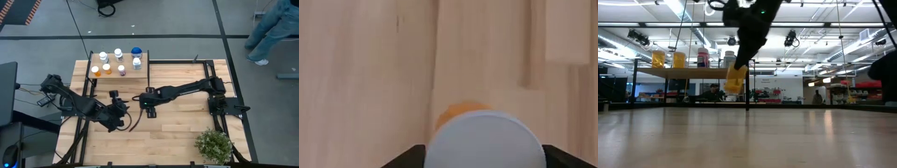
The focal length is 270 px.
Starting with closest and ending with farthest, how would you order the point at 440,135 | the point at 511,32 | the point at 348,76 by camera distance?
the point at 440,135
the point at 348,76
the point at 511,32

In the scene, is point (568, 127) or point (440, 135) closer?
point (440, 135)

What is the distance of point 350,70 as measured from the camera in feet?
0.693

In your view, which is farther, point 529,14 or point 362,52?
point 529,14

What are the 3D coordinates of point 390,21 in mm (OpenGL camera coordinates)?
(-45, 49, -222)

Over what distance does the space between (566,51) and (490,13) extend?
0.074 meters

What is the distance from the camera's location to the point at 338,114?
0.671ft

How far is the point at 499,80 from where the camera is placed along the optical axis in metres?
0.224

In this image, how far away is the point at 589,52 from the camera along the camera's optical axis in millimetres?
238

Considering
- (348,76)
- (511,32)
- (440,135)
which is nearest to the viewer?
(440,135)

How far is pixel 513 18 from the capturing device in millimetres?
235

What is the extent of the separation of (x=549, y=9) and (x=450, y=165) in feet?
0.640

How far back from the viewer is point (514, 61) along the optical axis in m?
0.228

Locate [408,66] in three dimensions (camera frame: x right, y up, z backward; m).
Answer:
(-0.031, 0.013, -0.217)

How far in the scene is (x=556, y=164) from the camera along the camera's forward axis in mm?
87

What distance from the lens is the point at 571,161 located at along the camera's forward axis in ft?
0.276

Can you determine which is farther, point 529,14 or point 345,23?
point 529,14

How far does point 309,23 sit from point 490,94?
14.9 cm

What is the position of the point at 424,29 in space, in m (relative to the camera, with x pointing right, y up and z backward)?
(-0.019, 0.043, -0.224)

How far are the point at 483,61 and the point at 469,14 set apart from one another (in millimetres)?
41

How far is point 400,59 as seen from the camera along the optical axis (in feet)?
0.714

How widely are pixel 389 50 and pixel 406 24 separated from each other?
25 mm

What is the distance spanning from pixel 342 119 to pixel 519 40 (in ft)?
0.509
